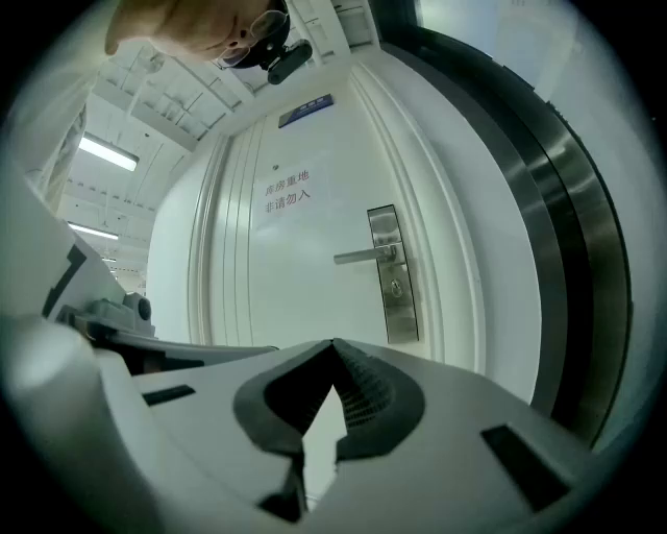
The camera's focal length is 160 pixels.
Operator: Please report how much more distance separates the camera from the red sign at (288,192) than from the keyhole at (396,286). (in m) Leave out the unit.
Robot: 0.174
Operator: how far away is the surface at (252,197) from the camera in this shot
(in m) Leave out the unit.
Robot: 0.581
Operator: Could you estimate how far the surface at (470,231) is from the camera in m? Leave out the unit.
Robot: 0.272
Operator: In this picture, how far from the camera is the surface at (414,285) in m? Leave out the unit.
Robot: 0.328
Operator: What's the distance to the surface at (458,290) from the camera position in m? Leave out the unit.
Robot: 0.259
